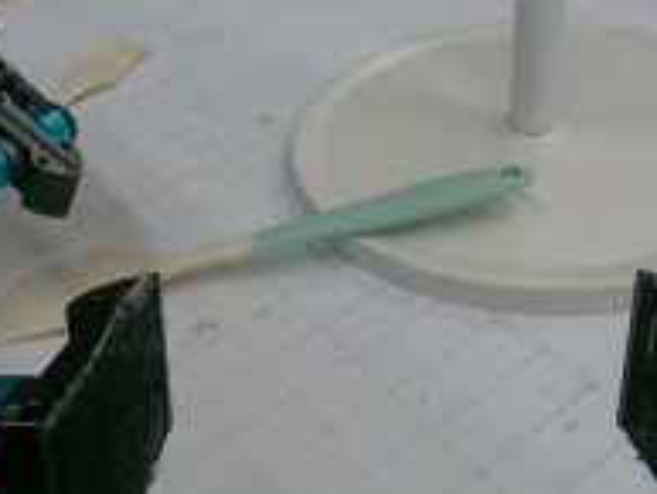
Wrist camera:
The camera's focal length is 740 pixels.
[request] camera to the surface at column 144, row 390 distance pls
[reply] About 9.7 centimeters
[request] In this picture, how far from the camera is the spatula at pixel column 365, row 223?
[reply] About 26.9 centimeters
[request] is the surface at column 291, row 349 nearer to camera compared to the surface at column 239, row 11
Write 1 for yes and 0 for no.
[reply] 1
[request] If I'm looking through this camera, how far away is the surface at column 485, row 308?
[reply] About 25.2 centimeters
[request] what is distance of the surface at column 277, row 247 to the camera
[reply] About 27.2 centimeters
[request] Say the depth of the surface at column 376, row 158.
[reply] About 31.5 centimeters
